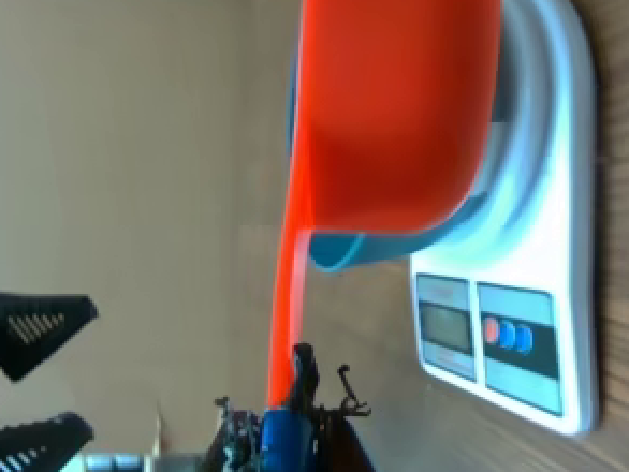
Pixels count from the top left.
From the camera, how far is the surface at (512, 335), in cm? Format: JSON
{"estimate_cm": 33.9}
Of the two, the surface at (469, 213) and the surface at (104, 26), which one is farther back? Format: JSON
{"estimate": "surface at (104, 26)"}
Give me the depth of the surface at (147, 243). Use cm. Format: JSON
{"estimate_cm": 108.2}
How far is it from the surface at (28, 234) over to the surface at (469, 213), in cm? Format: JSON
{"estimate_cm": 84.4}
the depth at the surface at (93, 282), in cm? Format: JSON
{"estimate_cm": 104.7}
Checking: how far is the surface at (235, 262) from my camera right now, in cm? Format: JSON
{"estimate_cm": 110.0}
